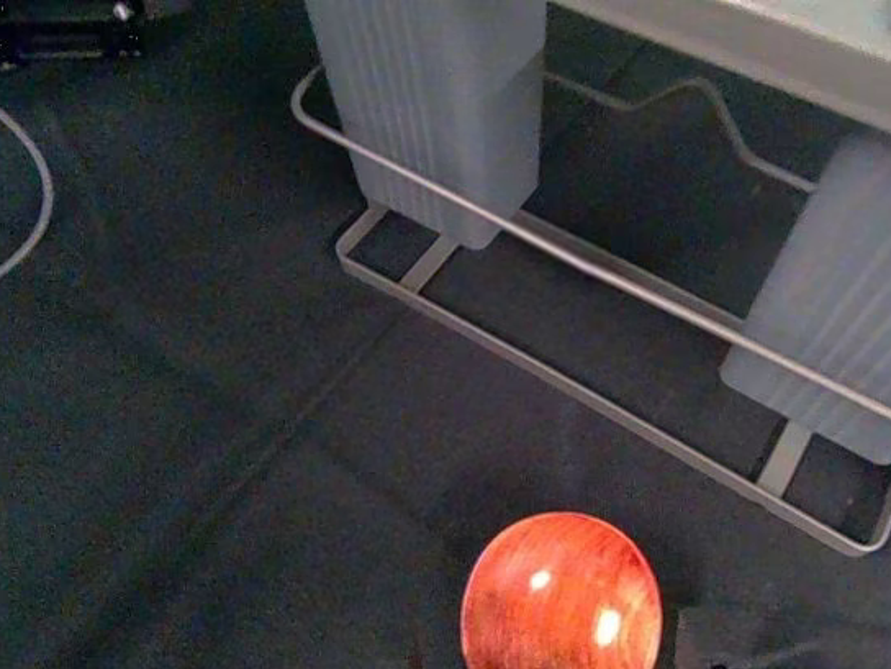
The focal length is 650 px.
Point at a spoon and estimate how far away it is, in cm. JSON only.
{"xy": [562, 607], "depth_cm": 20.5}
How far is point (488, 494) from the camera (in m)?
0.244
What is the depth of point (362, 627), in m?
0.229
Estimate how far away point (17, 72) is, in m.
0.337
